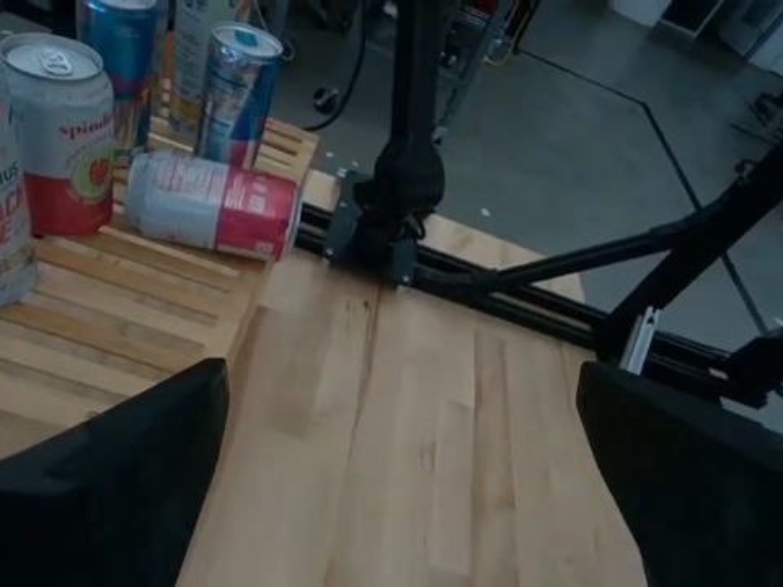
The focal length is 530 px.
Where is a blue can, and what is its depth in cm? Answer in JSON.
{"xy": [243, 57], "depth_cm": 37.5}
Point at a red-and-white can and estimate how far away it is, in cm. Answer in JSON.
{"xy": [62, 95], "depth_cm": 30.8}
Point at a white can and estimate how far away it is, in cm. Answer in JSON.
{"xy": [193, 54], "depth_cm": 43.3}
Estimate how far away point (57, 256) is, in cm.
36.4
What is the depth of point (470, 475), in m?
0.56
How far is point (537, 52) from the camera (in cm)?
463.2
